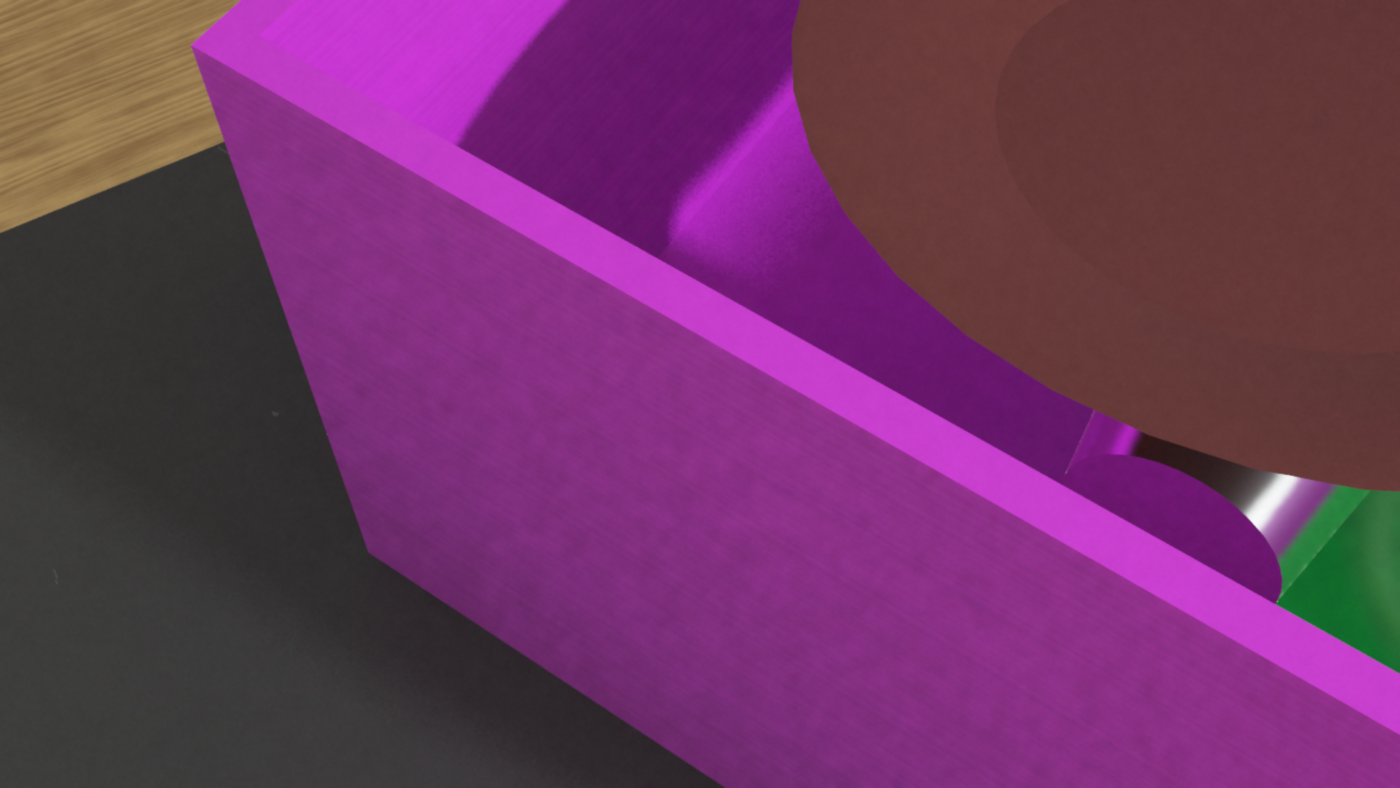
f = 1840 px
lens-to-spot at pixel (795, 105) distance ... 63.9cm
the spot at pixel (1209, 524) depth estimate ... 39.6cm
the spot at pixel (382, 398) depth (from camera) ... 44.7cm
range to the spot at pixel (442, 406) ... 42.7cm
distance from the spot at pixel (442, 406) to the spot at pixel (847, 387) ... 13.6cm
